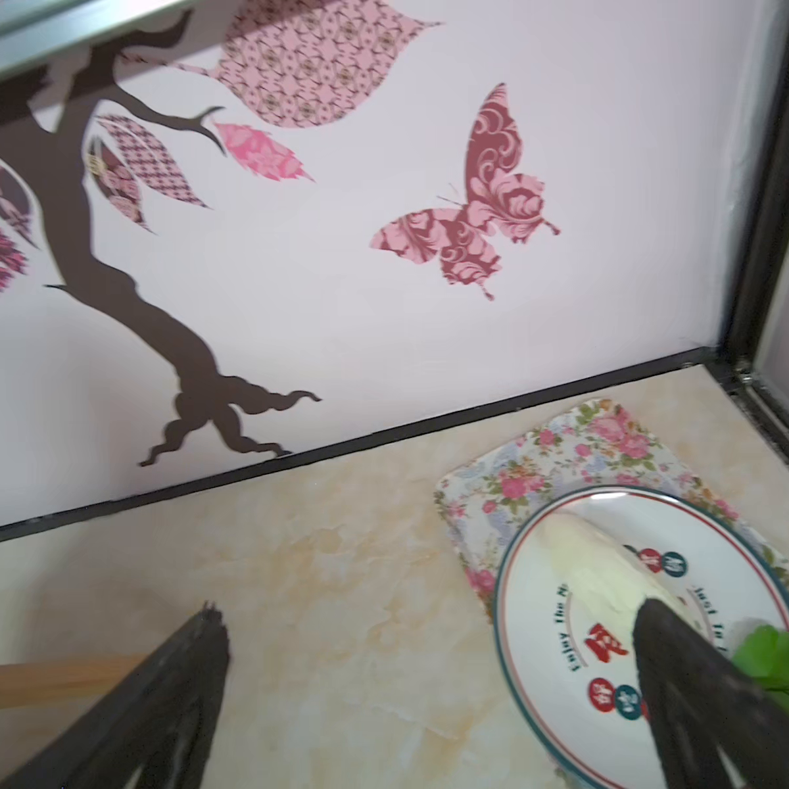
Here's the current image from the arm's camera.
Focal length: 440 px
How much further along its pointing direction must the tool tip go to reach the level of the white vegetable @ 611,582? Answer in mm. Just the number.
157
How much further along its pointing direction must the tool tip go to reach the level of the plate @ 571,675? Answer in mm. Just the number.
133
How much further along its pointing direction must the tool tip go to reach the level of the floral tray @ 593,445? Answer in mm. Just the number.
315
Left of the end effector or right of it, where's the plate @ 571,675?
right
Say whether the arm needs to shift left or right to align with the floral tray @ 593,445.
right
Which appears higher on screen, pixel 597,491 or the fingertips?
pixel 597,491
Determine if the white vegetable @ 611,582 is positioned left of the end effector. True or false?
false
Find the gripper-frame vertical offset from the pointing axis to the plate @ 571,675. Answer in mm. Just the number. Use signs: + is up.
-230
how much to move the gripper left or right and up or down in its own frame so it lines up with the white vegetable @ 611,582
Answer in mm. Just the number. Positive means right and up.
[125, -169]
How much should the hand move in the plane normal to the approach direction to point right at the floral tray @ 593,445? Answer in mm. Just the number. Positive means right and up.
[163, -170]
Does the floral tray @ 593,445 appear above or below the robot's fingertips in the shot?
above
